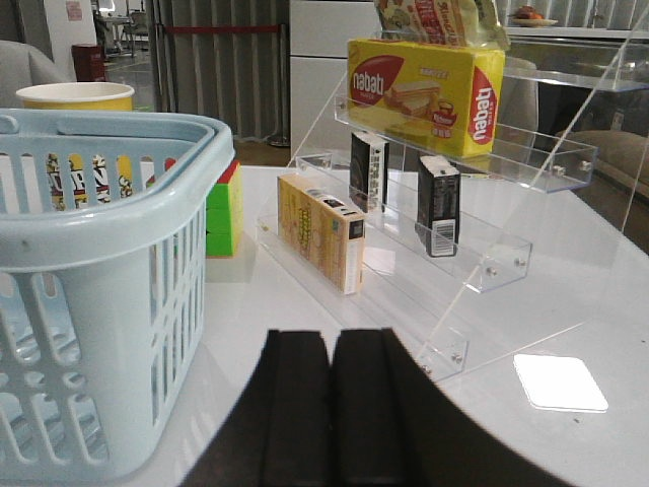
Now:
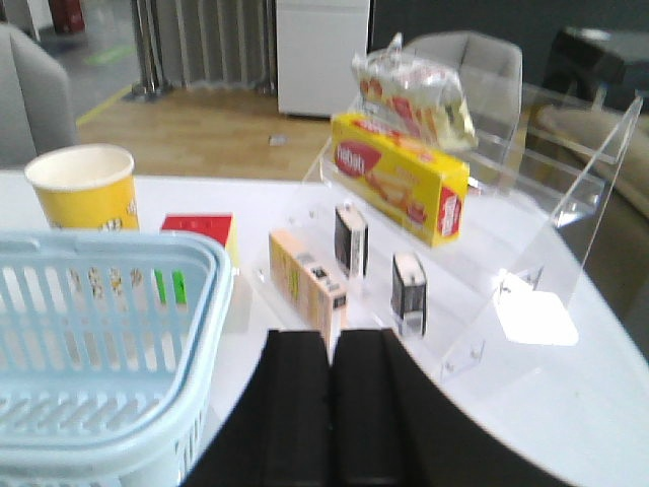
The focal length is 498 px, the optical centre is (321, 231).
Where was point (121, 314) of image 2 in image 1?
hidden
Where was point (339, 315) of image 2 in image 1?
[355, 248]
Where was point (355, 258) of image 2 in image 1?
[373, 184]
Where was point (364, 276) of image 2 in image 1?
[383, 209]
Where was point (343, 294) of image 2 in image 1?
[360, 220]
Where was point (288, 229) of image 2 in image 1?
[298, 173]
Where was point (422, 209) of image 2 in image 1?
[451, 110]
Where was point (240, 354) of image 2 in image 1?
[242, 295]
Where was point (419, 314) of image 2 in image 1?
[451, 222]
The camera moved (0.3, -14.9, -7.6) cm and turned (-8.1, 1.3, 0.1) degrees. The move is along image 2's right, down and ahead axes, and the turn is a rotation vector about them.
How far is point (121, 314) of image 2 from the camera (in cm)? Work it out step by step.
Same point in image 1: hidden, so can't triangulate
Depth ≈ 48.2 cm
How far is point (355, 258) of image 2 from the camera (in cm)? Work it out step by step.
Same point in image 1: (373, 184)
Lens distortion: small
With the camera's turn undone = (373, 184) rotated by (8.1, -1.3, -0.1) degrees = (363, 112)
Parallax in y = 112 - 258 = -146 px
Pixels from centre = 112 - 231 = -119 px
Depth = (focal length * move down - pixels from centre * move ahead) / parallax = (498 * (-14.9) - (-119) * (-7.6)) / (-146) = (-7420.2 - 904.4) / (-146) = -8324.6 / (-146) = 57.0 cm
